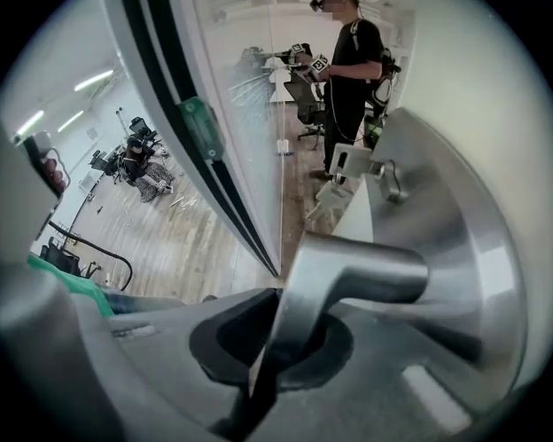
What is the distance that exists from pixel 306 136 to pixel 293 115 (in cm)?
120.8

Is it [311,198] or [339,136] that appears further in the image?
[311,198]

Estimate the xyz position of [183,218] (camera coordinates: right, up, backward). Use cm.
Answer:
(-101.9, 3.0, -129.0)

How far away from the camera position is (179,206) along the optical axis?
138.9 cm

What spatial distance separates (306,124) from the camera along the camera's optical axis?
1.660 metres

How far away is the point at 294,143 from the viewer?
1.910 meters

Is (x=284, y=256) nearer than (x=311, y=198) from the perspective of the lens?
Yes

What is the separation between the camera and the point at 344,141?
832 millimetres

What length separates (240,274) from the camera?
3.137 feet

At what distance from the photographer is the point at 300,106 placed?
1545 mm

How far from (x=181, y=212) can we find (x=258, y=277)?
3.788 ft

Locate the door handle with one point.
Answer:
(355,277)

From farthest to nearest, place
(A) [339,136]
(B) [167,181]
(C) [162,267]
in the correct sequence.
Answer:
(B) [167,181]
(C) [162,267]
(A) [339,136]

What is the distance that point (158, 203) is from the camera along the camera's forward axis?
4.899 ft

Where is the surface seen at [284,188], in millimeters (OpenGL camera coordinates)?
(92, 359, -1437)

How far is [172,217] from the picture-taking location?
1319 mm

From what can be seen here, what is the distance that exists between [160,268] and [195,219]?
1.980 ft

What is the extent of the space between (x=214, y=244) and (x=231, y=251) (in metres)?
0.189
